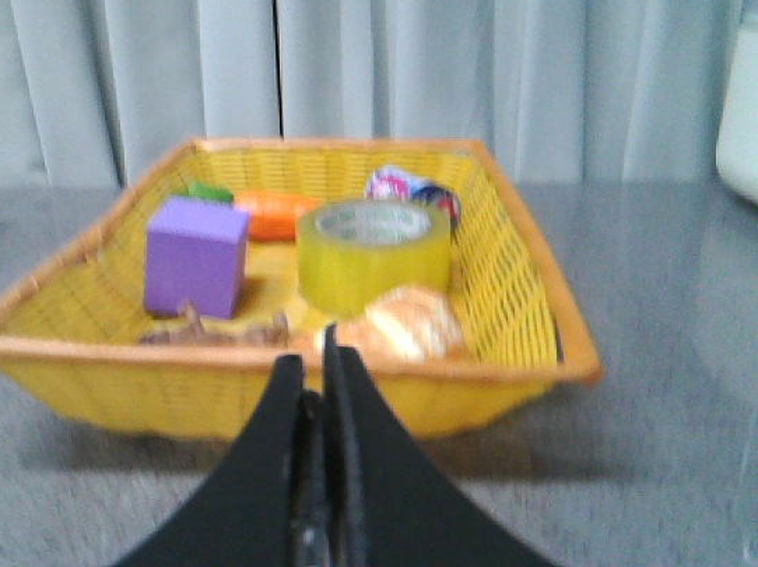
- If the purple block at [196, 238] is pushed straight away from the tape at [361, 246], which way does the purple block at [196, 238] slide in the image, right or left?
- Left
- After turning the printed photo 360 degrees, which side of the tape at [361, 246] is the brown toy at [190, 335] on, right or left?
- Left
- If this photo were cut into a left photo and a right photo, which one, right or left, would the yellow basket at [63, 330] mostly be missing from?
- Right
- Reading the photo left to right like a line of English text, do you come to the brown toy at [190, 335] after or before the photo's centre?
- Before
